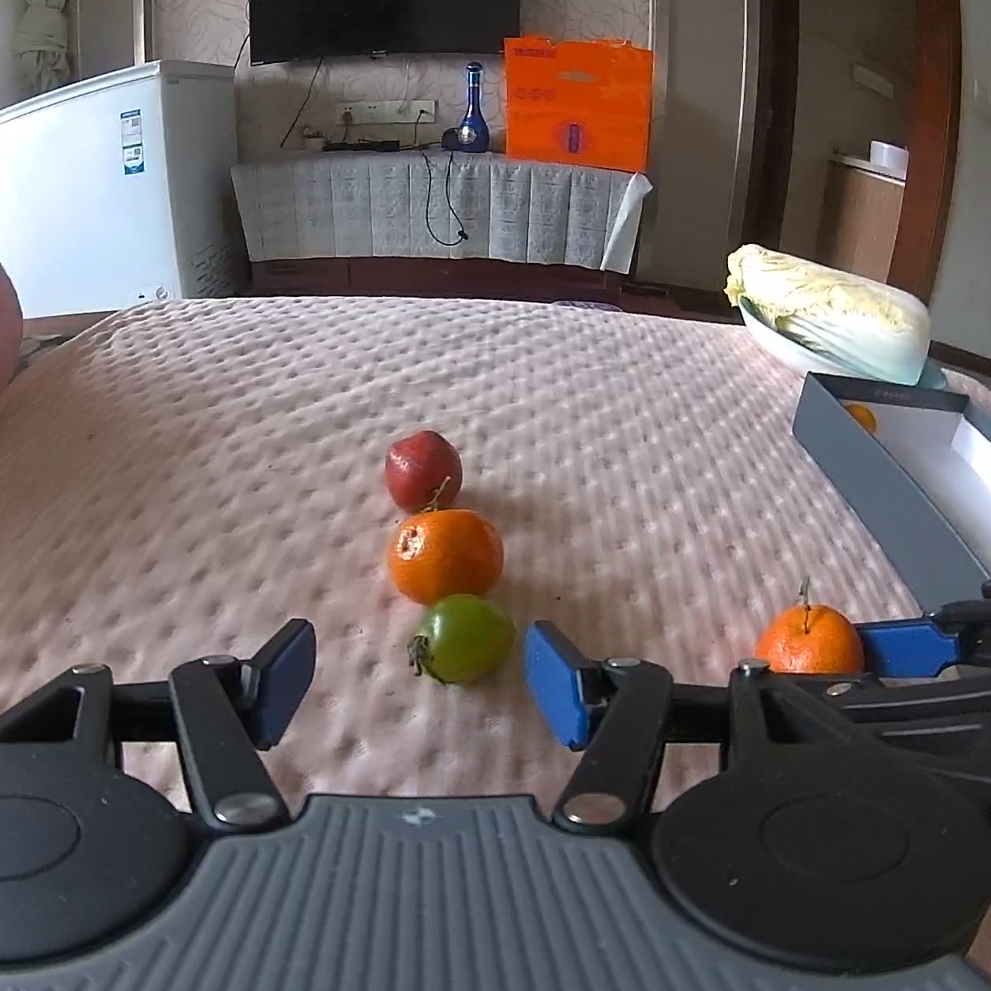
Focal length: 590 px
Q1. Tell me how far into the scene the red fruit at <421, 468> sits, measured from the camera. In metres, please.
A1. 0.239 m.

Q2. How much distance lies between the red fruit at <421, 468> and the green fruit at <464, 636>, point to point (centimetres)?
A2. 8.5 cm.

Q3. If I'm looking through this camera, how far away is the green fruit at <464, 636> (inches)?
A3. 6.8 in.

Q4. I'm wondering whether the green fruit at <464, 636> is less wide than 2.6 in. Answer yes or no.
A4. Yes.

